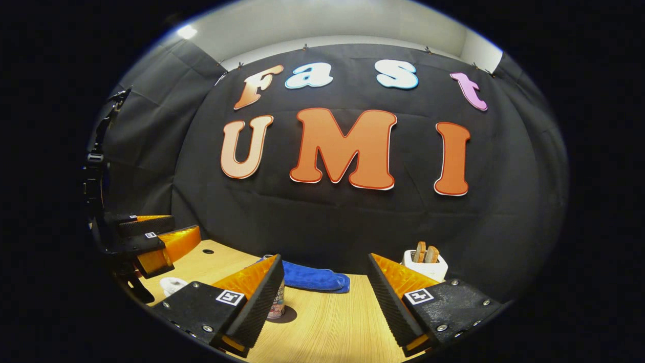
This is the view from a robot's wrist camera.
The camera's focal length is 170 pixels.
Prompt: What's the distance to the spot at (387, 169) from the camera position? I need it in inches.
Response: 19.6 inches.

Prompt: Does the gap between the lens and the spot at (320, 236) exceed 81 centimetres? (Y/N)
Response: N.

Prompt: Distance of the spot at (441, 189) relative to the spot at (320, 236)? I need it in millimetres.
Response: 464 millimetres.

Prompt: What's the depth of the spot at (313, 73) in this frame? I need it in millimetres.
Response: 650 millimetres.

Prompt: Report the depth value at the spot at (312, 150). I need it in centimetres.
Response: 55.7 centimetres.

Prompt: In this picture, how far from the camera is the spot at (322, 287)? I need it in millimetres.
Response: 399 millimetres.

